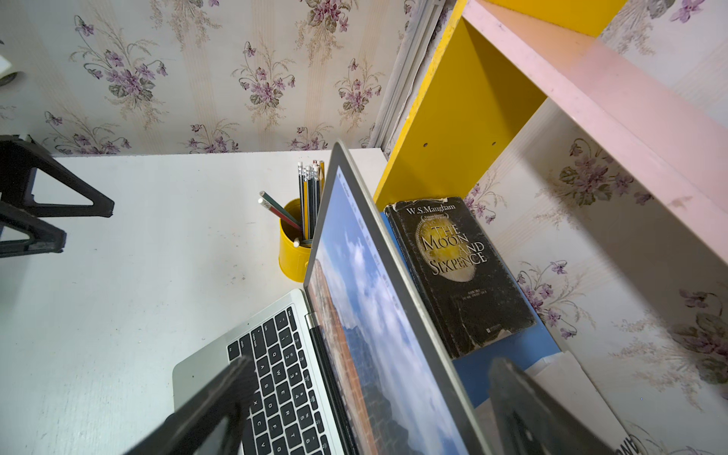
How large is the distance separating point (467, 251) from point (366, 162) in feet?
1.307

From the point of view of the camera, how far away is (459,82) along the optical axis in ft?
0.870

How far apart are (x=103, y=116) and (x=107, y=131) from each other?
0.099 feet

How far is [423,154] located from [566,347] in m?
0.367

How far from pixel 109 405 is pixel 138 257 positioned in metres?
0.193

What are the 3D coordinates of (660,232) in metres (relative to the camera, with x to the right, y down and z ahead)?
(0.351, 0.007, 0.302)

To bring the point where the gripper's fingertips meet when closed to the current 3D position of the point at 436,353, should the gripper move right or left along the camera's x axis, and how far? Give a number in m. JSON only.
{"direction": "right", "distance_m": 0.030}

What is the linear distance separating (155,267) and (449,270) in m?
0.459

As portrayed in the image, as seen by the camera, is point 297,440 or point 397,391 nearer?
point 397,391

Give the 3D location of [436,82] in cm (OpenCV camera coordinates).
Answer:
(7.1, -13.4, 25.5)

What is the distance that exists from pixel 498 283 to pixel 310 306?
268 mm

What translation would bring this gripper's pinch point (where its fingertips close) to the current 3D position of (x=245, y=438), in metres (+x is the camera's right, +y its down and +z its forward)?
(-0.029, -0.004, -0.036)

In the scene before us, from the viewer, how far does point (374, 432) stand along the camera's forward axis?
193mm

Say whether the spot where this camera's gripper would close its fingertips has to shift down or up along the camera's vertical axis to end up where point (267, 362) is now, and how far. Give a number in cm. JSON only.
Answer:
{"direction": "down", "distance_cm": 9.3}

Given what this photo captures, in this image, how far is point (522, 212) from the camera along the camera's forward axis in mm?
445

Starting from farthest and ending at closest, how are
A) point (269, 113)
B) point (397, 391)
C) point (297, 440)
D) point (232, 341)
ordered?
point (269, 113)
point (232, 341)
point (297, 440)
point (397, 391)

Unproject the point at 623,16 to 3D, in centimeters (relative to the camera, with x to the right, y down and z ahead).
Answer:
(31.1, -23.7, 30.7)

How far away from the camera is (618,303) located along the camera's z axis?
0.343 meters

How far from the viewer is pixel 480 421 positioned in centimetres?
6.4

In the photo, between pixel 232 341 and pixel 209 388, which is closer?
pixel 209 388

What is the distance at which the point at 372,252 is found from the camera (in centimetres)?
15.5

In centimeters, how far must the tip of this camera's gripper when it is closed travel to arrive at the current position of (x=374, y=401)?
11.3

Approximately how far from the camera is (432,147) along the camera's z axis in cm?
33.4

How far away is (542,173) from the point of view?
41.1cm

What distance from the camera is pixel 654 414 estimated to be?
1.059ft

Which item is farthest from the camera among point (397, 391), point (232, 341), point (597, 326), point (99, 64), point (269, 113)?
point (269, 113)

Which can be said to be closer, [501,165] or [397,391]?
[397,391]
